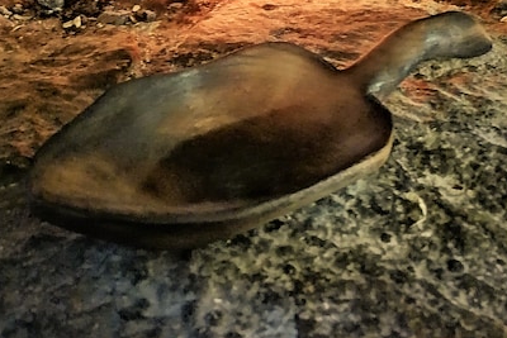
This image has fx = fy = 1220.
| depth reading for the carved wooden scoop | 78.3 cm |
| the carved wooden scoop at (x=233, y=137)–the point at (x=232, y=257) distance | 8.1 cm |
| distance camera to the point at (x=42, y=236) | 76.3 cm |
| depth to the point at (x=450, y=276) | 74.1 cm |
